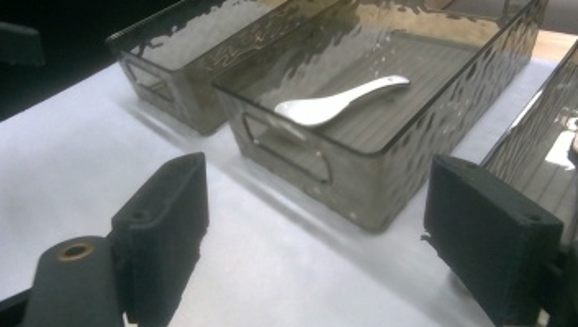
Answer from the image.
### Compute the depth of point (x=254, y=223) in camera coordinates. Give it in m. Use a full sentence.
Relative to the camera, point (x=254, y=223) sits at a depth of 0.265 m.

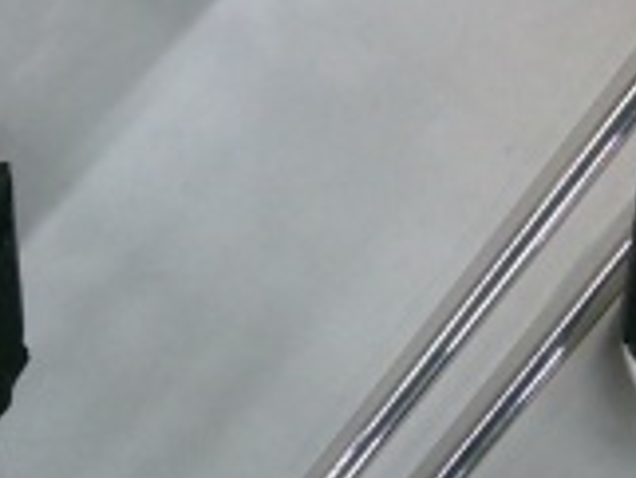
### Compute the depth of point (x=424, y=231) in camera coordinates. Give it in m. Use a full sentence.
Relative to the camera, point (x=424, y=231) sits at a depth of 0.197 m.

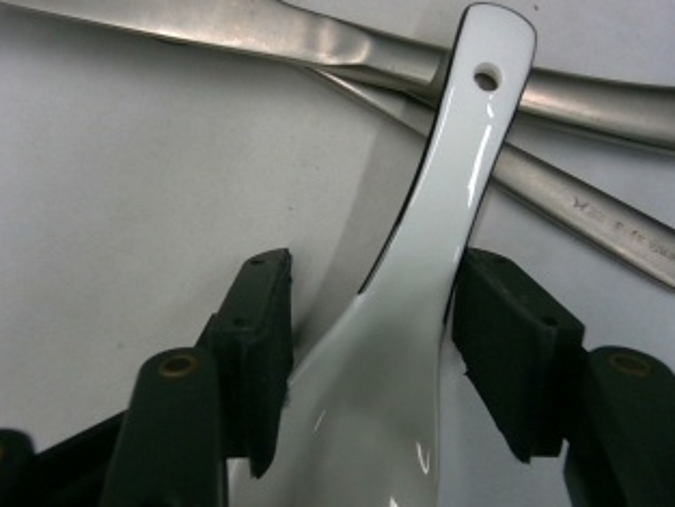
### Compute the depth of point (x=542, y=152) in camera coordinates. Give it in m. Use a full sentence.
Relative to the camera, point (x=542, y=152) sits at a depth of 0.114 m.

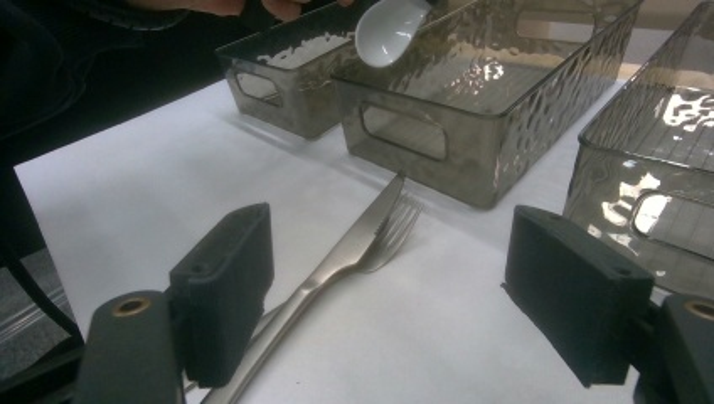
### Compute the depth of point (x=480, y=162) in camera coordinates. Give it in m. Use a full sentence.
Relative to the camera, point (x=480, y=162) sits at a depth of 0.238 m.

